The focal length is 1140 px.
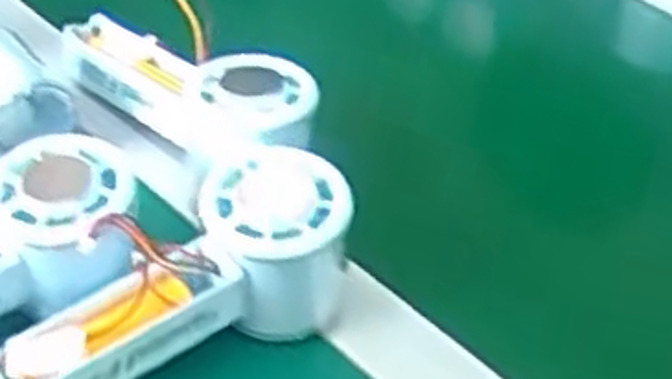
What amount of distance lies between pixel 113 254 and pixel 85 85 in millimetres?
150

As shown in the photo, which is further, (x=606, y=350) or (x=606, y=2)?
(x=606, y=350)

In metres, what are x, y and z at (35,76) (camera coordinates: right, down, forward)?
(-0.134, -0.051, 0.499)

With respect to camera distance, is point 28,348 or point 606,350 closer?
point 28,348

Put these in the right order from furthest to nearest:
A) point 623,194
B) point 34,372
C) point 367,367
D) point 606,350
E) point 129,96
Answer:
point 606,350 → point 623,194 → point 129,96 → point 367,367 → point 34,372

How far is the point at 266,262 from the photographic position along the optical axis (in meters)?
0.43

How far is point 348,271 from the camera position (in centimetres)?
49.7

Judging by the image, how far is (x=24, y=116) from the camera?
502 mm

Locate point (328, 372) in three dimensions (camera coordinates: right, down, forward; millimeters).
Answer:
(-3, 73, 458)

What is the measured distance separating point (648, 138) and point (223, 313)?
520mm

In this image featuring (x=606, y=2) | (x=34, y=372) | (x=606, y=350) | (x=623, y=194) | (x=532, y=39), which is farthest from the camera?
(x=606, y=350)

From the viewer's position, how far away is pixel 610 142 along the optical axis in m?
0.88

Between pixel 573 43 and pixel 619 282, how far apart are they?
29.5cm

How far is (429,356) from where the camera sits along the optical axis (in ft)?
1.54

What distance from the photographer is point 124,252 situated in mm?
438

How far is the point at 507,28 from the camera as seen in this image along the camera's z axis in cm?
84.9

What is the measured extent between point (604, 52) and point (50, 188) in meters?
0.46

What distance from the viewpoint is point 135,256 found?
1.439ft

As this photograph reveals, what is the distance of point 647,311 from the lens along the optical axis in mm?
1038

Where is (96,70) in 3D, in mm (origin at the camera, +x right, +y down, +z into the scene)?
(-117, -58, 550)

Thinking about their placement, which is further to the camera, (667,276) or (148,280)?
(667,276)

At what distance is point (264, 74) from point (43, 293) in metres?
0.14

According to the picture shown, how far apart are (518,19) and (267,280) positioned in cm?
45.9
